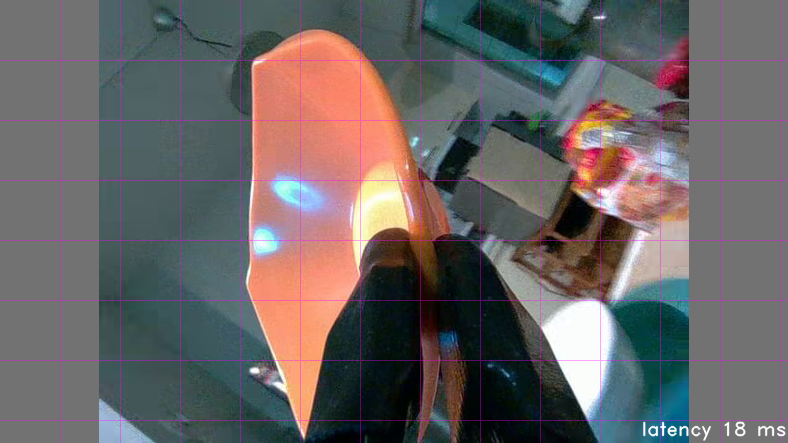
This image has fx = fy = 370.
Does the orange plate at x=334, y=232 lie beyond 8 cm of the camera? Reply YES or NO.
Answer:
YES.
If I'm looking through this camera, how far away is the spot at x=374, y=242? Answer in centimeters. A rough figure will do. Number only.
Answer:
9
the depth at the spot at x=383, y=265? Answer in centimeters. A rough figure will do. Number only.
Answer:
7
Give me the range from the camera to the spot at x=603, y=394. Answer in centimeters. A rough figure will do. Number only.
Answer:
24
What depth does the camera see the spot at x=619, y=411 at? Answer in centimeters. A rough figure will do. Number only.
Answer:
24
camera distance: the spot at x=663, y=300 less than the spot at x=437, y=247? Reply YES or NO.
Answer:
NO.
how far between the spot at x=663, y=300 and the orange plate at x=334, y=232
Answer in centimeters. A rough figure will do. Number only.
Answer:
27
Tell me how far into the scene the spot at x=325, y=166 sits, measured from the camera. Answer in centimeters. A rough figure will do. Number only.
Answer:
18
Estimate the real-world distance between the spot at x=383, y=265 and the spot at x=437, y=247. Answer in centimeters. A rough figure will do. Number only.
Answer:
2
